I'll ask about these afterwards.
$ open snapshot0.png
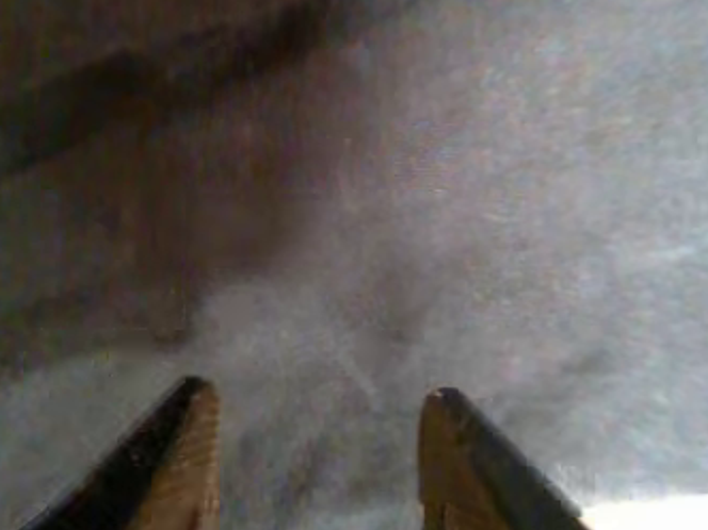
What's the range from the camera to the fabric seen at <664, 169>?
10.9 centimeters

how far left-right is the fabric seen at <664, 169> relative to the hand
5.5 centimeters right

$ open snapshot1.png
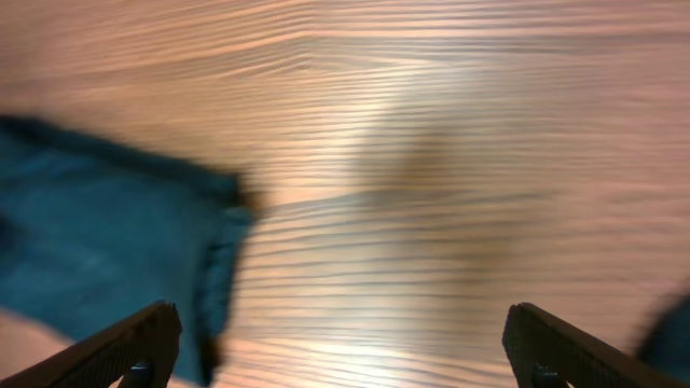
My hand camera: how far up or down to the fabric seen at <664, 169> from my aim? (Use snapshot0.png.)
2.4 centimeters up

